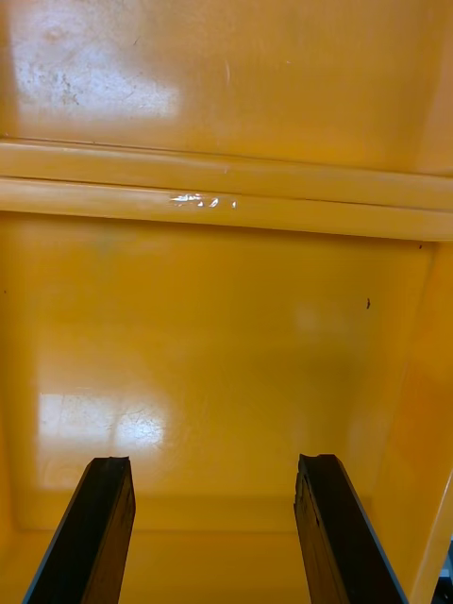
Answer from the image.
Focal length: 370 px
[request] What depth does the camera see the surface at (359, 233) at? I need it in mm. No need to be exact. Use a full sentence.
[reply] From the viewpoint of this photo, the surface at (359, 233) is 181 millimeters away.
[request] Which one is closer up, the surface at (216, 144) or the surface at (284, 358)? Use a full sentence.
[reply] The surface at (216, 144) and the surface at (284, 358) differ in depth, and the closer of them is the surface at (216, 144).
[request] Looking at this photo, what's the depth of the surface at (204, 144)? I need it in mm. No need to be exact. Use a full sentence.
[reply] The z-distance from the camera to the surface at (204, 144) is 226 millimeters.
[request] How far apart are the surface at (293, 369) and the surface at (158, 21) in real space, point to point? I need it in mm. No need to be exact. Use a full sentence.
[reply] Measured point to point, the surface at (293, 369) and the surface at (158, 21) are 238 millimeters apart.
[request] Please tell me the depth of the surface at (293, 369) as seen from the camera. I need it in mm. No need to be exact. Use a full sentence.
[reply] The depth of the surface at (293, 369) is 274 millimeters.
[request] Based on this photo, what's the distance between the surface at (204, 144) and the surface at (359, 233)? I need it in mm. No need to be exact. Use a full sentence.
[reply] The straight-line distance between the surface at (204, 144) and the surface at (359, 233) is 109 millimeters.
